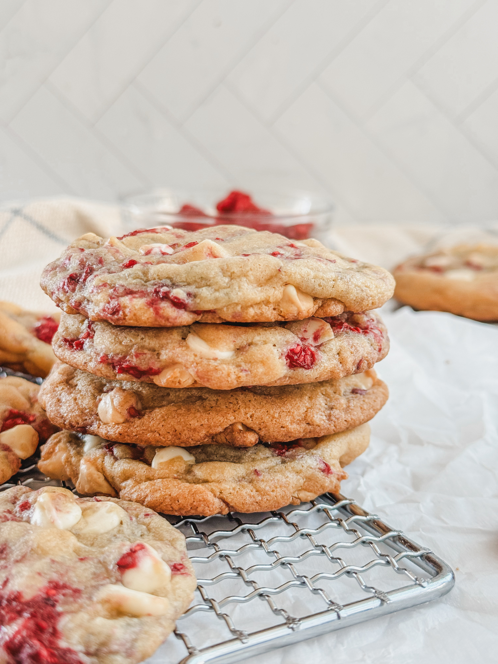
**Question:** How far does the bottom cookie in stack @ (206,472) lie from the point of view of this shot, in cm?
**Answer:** Around 24.5 cm.

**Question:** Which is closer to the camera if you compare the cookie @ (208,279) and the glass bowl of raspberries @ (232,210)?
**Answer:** The cookie, I think.

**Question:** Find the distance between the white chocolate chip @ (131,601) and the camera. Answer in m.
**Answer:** Estimated at 0.197 m.

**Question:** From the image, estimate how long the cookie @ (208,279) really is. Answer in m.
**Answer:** It comes to about 0.086 m.

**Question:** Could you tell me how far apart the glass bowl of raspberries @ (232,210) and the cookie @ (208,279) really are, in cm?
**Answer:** Just about 17.8 cm.

